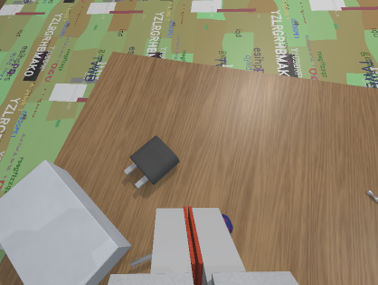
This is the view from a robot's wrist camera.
What is the direct line distance between point (125,207) and the plug at (153,161) in cm? No need to be exact.
Straight line: 6 cm.
I want the one farther from the camera, the plug at (153,161) or the box at (55,239).
The plug is the more distant one.
Depth-wise, which is further back, point (125,207) or point (91,19)?
Point (91,19) is farther.
